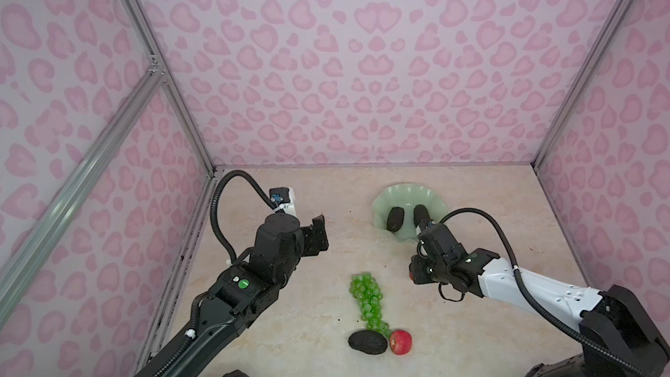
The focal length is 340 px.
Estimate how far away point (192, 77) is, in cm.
99.9
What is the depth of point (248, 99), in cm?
106.5
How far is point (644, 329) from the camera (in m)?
0.452
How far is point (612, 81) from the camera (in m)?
0.913
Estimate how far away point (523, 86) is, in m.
1.031
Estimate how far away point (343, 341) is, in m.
0.847
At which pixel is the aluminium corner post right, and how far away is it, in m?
(604, 38), 0.891 m
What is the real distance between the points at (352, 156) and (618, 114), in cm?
78.4
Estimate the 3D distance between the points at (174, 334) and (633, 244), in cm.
117.7
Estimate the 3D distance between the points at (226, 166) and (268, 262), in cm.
82.7
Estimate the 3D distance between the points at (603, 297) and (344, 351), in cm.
57.1
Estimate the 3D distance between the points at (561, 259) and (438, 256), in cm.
52.7
